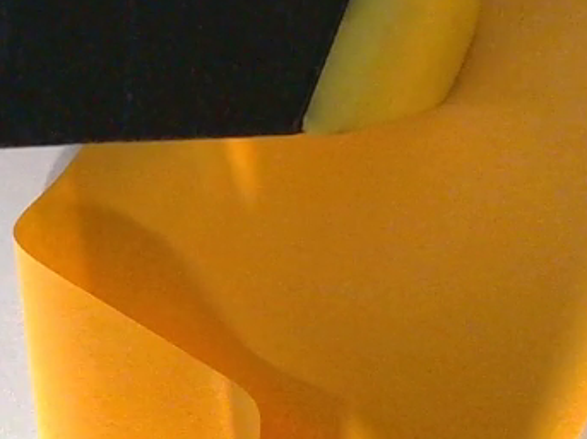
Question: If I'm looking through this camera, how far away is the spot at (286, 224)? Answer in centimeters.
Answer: 10.9 centimeters from the camera.

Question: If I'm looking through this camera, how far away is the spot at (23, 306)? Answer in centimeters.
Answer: 12.9 centimeters from the camera.

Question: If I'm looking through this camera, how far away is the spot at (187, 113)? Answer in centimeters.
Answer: 6.5 centimeters from the camera.

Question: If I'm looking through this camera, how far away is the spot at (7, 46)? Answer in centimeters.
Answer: 5.8 centimeters from the camera.

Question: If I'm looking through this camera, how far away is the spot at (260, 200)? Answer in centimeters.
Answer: 11.1 centimeters from the camera.

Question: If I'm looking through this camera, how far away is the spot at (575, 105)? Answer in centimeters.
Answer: 9.5 centimeters from the camera.

